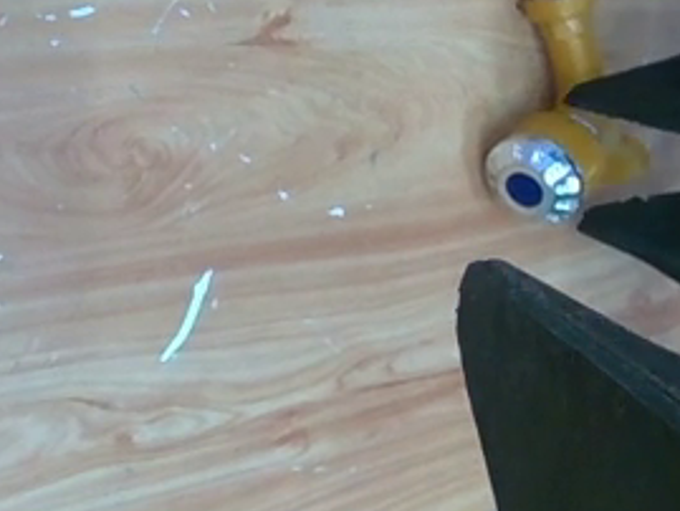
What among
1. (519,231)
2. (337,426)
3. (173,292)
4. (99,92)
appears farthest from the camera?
(519,231)

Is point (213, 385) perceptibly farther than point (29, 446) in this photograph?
Yes

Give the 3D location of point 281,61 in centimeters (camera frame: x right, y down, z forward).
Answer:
(-2.1, -6.7, 37.8)

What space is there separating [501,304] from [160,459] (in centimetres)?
25.1

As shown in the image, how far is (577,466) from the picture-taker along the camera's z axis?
116 millimetres

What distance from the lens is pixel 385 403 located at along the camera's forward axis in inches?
17.05

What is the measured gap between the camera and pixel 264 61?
14.66 inches

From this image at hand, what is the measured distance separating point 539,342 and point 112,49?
0.780ft

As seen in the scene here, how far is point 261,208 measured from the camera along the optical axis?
0.380 meters

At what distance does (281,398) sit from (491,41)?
0.166 metres

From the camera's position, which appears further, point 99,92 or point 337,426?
point 337,426

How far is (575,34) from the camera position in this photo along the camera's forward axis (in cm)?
45.4

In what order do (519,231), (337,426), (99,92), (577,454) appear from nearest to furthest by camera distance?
(577,454) → (99,92) → (337,426) → (519,231)

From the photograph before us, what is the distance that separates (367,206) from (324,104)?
1.71 inches

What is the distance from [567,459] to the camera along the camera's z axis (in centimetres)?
11.8

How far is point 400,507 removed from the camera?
446 mm

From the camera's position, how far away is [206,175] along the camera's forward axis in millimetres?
362

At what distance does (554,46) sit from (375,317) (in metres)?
0.135

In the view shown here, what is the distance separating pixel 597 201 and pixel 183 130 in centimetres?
21.8

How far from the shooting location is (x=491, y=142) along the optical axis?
17.91 inches

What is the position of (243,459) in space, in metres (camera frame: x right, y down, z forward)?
(-0.035, 0.070, 0.390)

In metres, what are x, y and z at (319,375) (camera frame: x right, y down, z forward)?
(-0.009, 0.043, 0.408)

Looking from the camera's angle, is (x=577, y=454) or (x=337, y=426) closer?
(x=577, y=454)
